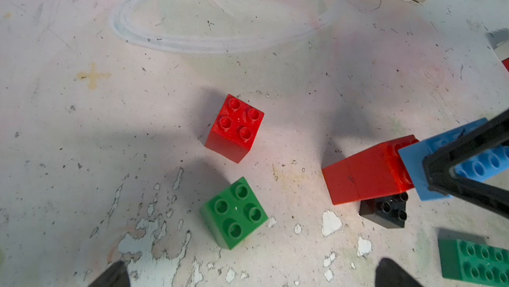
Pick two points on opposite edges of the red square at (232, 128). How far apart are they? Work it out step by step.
Actual size: about 3.1 cm
Opposite edges: (215, 119), (254, 139)
Apparent size = sqrt((254 - 215)^2 + (139 - 119)^2) = 44 px
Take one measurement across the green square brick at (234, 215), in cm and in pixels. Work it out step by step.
Actual size: about 3.1 cm
Opposite edges: (219, 194), (248, 235)
Apparent size = sqrt((248 - 219)^2 + (235 - 194)^2) = 50 px
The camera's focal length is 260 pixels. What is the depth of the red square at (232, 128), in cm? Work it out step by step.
Distance from the camera = focal length * actual size / apparent size = 260 * 3.1 / 44 = 18.3 cm
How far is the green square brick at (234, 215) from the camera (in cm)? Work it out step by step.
Distance from the camera = focal length * actual size / apparent size = 260 * 3.1 / 50 = 16.1 cm
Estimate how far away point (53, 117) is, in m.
0.197
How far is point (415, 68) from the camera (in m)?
0.326
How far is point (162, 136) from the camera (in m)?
0.214
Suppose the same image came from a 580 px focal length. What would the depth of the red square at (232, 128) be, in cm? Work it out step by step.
Distance from the camera = focal length * actual size / apparent size = 580 * 3.1 / 44 = 40.9 cm
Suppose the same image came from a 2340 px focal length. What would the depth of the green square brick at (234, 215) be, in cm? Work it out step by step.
Distance from the camera = focal length * actual size / apparent size = 2340 * 3.1 / 50 = 145.1 cm
